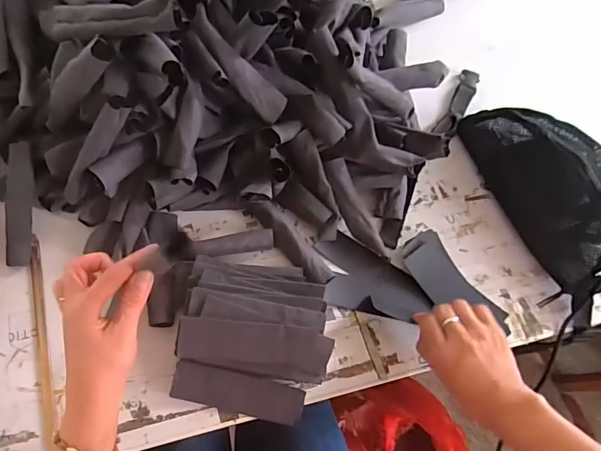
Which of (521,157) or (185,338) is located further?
(521,157)

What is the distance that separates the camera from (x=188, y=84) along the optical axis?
47.0 centimetres

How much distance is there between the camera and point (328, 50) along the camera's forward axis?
51.5 centimetres

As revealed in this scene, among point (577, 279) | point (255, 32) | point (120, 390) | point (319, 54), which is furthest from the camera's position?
point (577, 279)

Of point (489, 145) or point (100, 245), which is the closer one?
point (100, 245)

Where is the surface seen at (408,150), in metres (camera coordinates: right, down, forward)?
(0.128, -0.089, 0.588)

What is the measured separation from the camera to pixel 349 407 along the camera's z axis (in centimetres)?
103.6

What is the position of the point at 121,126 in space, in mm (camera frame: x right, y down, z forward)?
(-193, -105, 442)

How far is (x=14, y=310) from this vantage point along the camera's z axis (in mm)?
452

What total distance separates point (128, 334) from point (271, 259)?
25.4 cm

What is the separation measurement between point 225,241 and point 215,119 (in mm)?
154

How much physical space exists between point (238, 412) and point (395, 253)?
281 mm

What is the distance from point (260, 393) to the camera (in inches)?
18.52

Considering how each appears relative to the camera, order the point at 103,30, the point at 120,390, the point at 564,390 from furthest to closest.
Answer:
the point at 564,390 > the point at 103,30 > the point at 120,390

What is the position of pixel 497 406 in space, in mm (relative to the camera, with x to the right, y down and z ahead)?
(190, 183, 451)

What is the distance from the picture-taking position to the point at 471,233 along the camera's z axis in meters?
0.639

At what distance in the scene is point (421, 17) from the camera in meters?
0.782

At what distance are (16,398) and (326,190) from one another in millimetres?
447

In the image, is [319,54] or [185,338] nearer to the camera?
[185,338]

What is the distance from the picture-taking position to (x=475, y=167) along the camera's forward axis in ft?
2.246

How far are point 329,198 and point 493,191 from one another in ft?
0.875

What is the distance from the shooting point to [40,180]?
491 millimetres

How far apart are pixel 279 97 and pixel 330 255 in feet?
0.688
